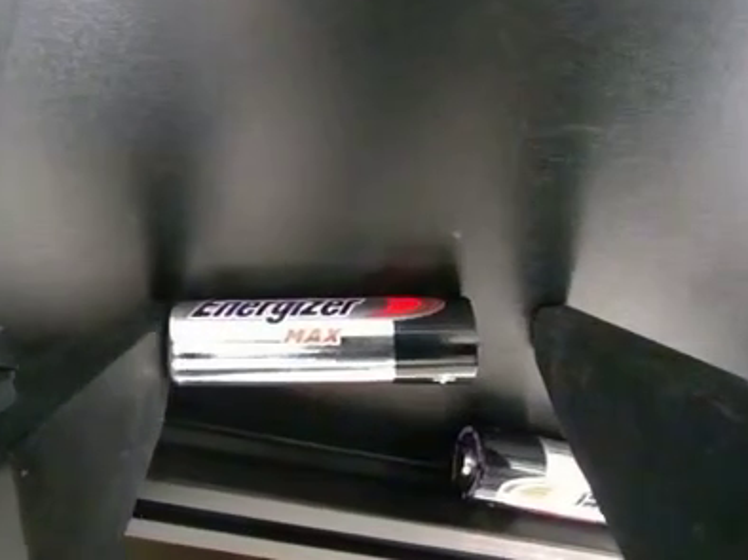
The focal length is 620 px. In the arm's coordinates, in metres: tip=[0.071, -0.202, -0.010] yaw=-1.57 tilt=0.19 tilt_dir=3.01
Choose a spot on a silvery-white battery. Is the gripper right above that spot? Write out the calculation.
Silvery-white battery: pixel (350, 338)
Where the gripper would land: (354, 332)
Error right in the picture ≈ -0.001 m
Error up in the picture ≈ 0.005 m
Picture right, in the arm's axes = (cos(yaw), sin(yaw)) = (cos(-1.57), sin(-1.57)) = (0.001, -1.000)
Picture up, in the arm's axes = (-sin(yaw), cos(yaw)) = (1.000, 0.001)
Move = error right × picture right + error up × picture up = -0.001 × (0.001, -1.000) + 0.005 × (1.000, 0.001) = (0.005, 0.001) m
New position = tip + move = (0.071, -0.202) + (0.005, 0.001) = (0.076, -0.201) m
Length of the move = √(0.005² + 0.001²) = 0.005 m
Lined up (within 0.02 m)? 0.005 < 0.02, so yes
